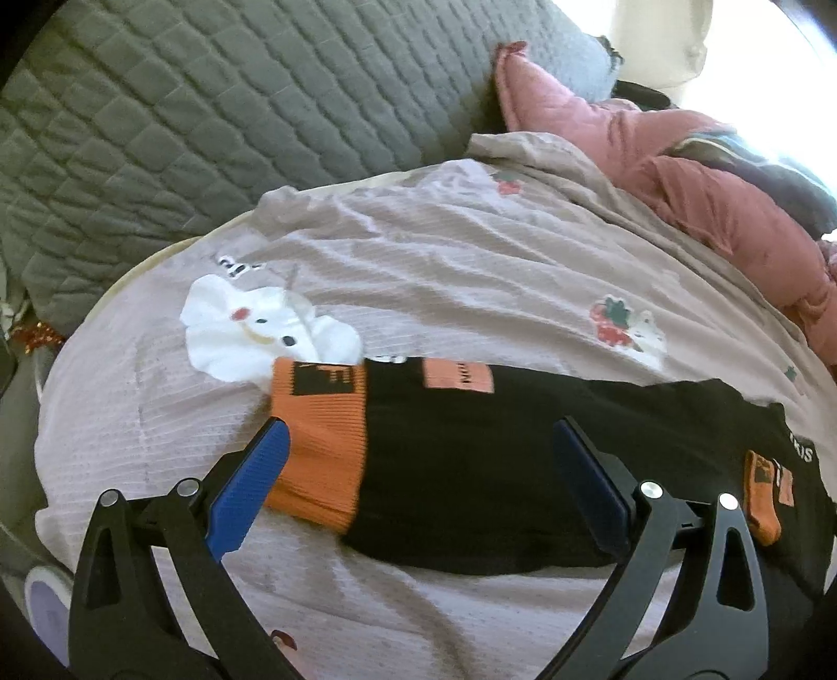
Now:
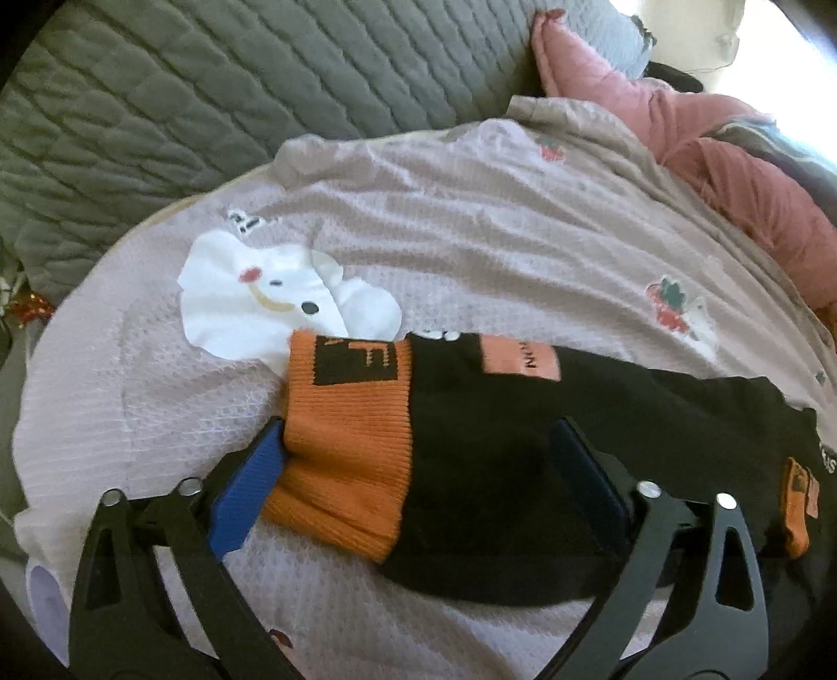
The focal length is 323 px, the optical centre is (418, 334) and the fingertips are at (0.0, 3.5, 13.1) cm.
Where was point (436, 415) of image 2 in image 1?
[386, 421]
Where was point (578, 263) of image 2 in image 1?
[521, 292]
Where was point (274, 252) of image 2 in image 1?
[259, 294]
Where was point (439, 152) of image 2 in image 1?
[399, 198]
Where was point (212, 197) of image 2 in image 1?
[203, 243]
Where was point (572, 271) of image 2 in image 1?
[515, 300]
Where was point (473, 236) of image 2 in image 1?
[426, 274]
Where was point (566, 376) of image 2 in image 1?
[498, 389]
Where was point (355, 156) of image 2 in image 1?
[325, 206]
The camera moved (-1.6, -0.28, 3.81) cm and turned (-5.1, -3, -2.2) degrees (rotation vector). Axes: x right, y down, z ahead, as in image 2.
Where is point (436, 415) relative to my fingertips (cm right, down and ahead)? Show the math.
Same point in image 1: (386, 421)
Lens distortion: small
With the camera's turn undone = (386, 421) rotated by (5.1, 3, 2.2) degrees = (401, 390)
Parallax in x = 401 − 436 = -35 px
Pixels from centre = 401 − 418 = -17 px
Depth = (focal length × move right − pixels from centre × move ahead) / parallax = (323 × (-1.6) − (-17) × 3.81) / (-35) = (-516.8 − (-64.77)) / (-35) = -452.03 / (-35) = 12.9 cm
Right of the camera = (x − centre x) × depth / focal length = (436 − 418) × 12.9 / 323 = 0.7 cm
Down from the camera = (y − centre y) × depth / focal length = (415 − 334) × 12.9 / 323 = 3.2 cm
From the fingertips = (right, down, depth) − fingertips = (0.7, 3.2, 12.9) − (0.0, 3.5, 13.1) = (0.7, -0.3, -0.2) cm
Between the fingers? yes
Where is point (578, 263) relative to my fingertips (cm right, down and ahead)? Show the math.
Same point in image 1: (521, 292)
Lens distortion: too large to triangulate
Estimated depth ≈ 20.6 cm
Right of the camera ≈ 11.5 cm
Down from the camera ≈ -5.0 cm
From the fingertips = (right, down, depth) − fingertips = (11.5, -5.0, 20.6) − (0.0, 3.5, 13.1) = (11.5, -8.5, 7.5) cm
Between the fingers? no
